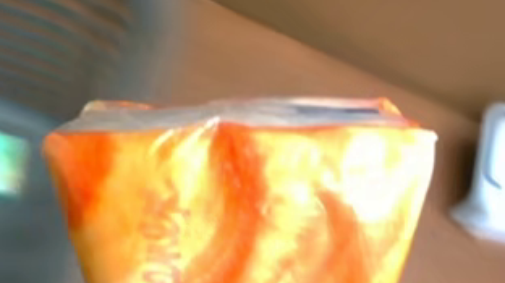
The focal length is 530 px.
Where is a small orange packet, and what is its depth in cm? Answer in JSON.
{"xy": [243, 199], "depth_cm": 6.4}
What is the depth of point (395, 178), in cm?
6.7
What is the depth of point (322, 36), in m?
0.642
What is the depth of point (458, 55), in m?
0.589
